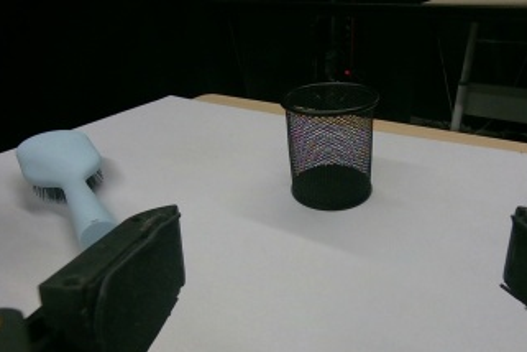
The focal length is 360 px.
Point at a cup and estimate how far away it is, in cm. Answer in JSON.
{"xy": [339, 130], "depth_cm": 29.9}
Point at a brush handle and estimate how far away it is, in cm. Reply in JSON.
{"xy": [92, 219], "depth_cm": 29.2}
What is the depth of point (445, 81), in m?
1.817
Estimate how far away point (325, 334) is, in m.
0.226
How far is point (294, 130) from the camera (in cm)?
31.4
